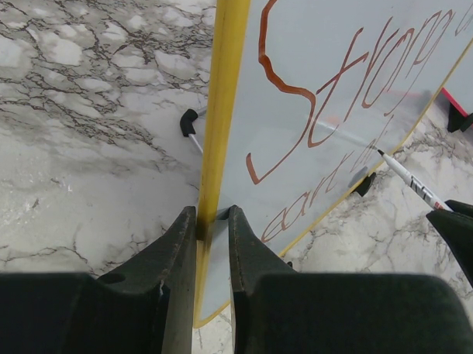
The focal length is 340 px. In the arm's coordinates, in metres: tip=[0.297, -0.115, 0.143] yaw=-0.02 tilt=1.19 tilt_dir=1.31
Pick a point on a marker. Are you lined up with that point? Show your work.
Marker: at (419, 187)
Where the gripper would land if lowered straight down: (132, 233)
Offset right in the picture ≈ 0.224 m
Offset up in the picture ≈ 0.041 m
Picture right, in the arm's axes = (cos(yaw), sin(yaw)) = (cos(-0.02), sin(-0.02)) = (1.000, -0.020)
Picture up, in the arm's axes = (-sin(yaw), cos(yaw)) = (0.020, 1.000)
Move = offset right × picture right + offset up × picture up = 0.224 × (1.000, -0.020) + 0.041 × (0.020, 1.000) = (0.225, 0.037) m
Goal = tip + move = (0.297, -0.115) + (0.225, 0.037) = (0.522, -0.078) m
Length of the move = √(0.225² + 0.037²) = 0.228 m
Lined up (within 0.02 m)? 0.228 ≥ 0.02, so no
